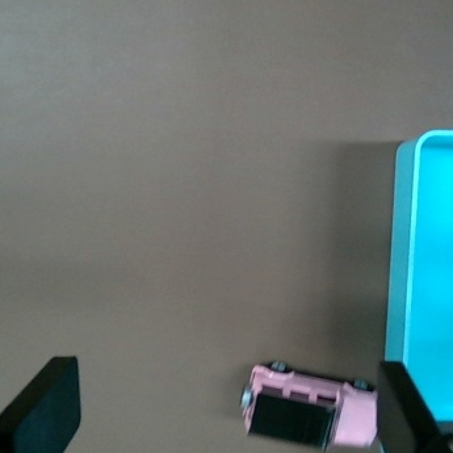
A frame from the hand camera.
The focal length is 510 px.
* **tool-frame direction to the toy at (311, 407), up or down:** down
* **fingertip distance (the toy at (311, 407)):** 0.310 m
